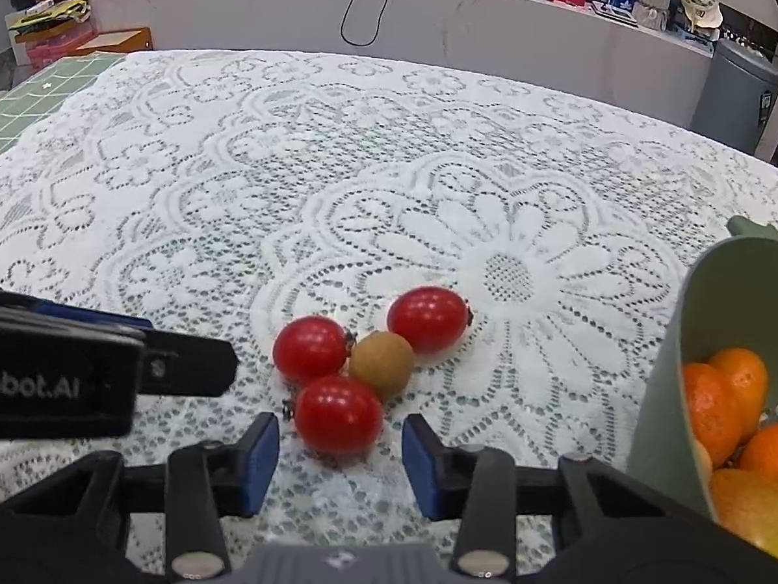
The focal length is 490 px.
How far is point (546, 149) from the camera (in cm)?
34.4
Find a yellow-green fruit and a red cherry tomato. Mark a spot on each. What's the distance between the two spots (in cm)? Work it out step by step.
Yellow-green fruit: pixel (379, 359), depth ≈ 18.8 cm
Red cherry tomato: pixel (430, 315), depth ≈ 20.0 cm
Gap across the image ≈ 2.8 cm
Depth gap = 20.0 − 18.8 = 1.2 cm
Total distance = √(gap across the image² + depth gap²) = √(2.8² + 1.2²) = 3.0 cm
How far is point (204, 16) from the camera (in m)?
1.555
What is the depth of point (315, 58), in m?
0.467
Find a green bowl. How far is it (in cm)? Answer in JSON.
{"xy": [758, 292], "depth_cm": 16.0}
